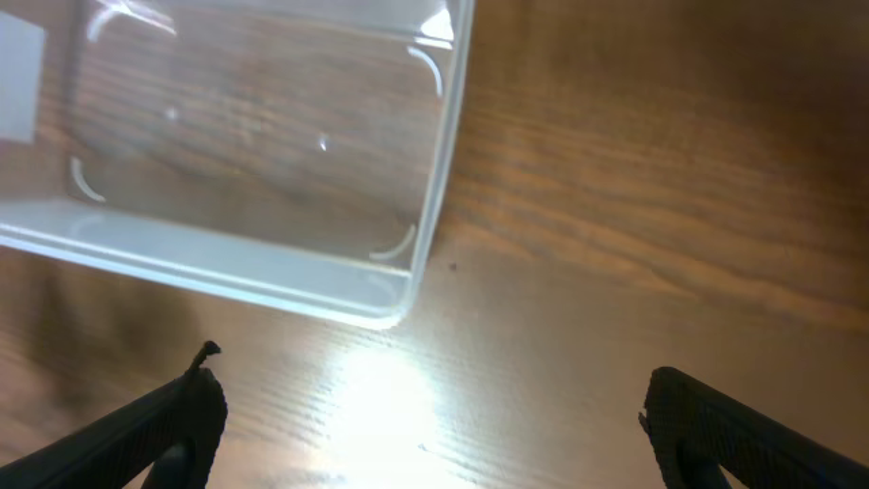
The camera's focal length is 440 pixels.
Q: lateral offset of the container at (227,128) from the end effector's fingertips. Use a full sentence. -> To be in line with the container, the fingertips should slide 0.151 m left.
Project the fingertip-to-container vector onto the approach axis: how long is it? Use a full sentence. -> In the gripper's forward direction, the gap from the tips to the container measures 0.255 m.
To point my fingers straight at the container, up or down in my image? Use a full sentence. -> In image space, the end effector points at the container after moving up.
